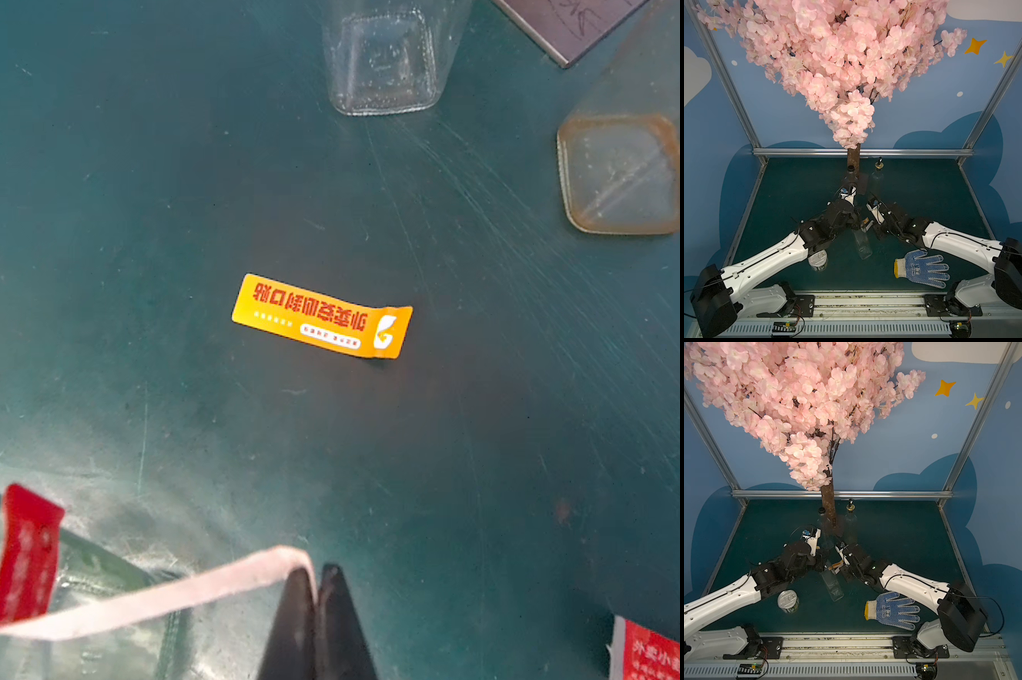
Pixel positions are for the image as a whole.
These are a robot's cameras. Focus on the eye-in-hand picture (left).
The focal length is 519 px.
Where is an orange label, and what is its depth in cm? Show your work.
Position in the image: (321, 316)
Opposite edges: (236, 300), (405, 336)
Size in the image = √((405 - 236)² + (336 - 300)²) = 173 px
Real size ≈ 7.5 cm
Depth = focal length × real size / size in the image = 519 × 7.5 / 173 = 22.5 cm
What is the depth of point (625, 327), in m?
0.223
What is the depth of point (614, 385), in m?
0.218
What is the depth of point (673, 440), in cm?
21.1
